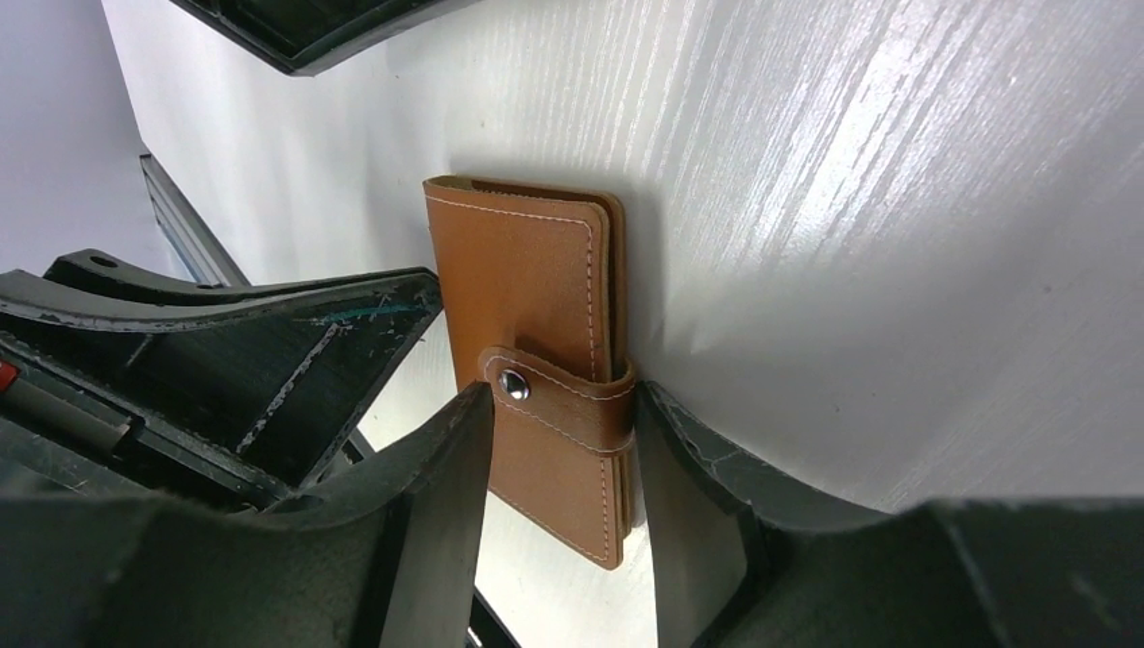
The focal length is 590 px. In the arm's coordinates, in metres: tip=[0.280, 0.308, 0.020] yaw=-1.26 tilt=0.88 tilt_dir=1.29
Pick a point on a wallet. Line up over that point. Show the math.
Wallet: at (526, 236)
Where the gripper would land: (570, 388)
Error right in the image: about -0.016 m
Error up in the image: about 0.037 m
Image right, in the arm's axes = (cos(yaw), sin(yaw)) = (cos(-1.26), sin(-1.26)) = (0.306, -0.952)
Image up, in the arm's axes = (-sin(yaw), cos(yaw)) = (0.952, 0.306)
Move = error right * image right + error up * image up = -0.016 * (0.306, -0.952) + 0.037 * (0.952, 0.306) = (0.030, 0.027) m
New position = tip + move = (0.280, 0.308) + (0.030, 0.027) = (0.310, 0.335) m
Distance to move = sqrt(0.030^2 + 0.027^2) = 0.040 m
Lined up before moving (within 0.02 m)? 0.040 >= 0.02, so no
